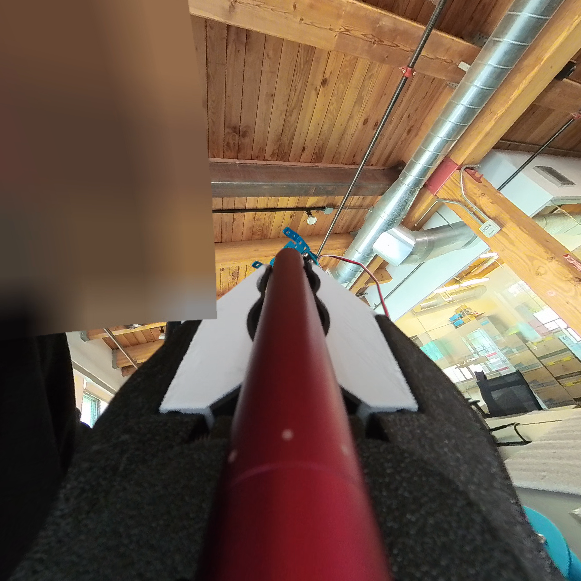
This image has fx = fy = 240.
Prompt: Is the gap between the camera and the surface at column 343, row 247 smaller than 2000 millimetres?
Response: No

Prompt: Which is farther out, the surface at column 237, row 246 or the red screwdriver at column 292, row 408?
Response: I'd go with the surface at column 237, row 246.

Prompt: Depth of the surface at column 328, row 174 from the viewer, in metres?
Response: The surface at column 328, row 174 sits about 2.50 metres away.

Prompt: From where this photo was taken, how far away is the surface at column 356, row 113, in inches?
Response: Around 90 inches.

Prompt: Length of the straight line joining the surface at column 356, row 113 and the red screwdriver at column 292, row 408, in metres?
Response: Roughly 2.88 metres.

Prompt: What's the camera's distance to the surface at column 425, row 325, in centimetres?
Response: Looks like 480 centimetres.

